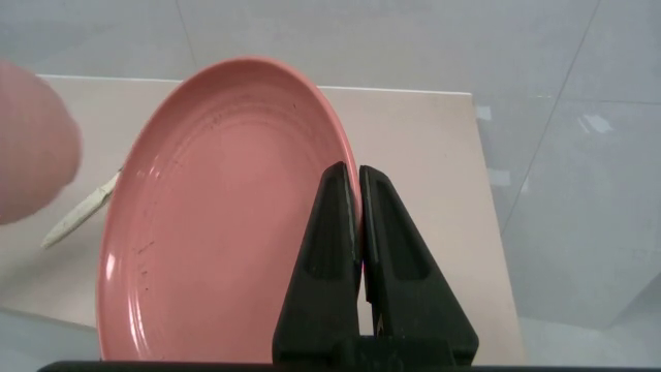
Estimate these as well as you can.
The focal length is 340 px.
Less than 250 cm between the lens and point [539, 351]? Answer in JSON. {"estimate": true}
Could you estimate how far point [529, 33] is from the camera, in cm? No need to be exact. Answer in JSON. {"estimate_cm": 55}
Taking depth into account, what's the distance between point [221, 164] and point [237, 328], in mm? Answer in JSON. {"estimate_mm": 82}
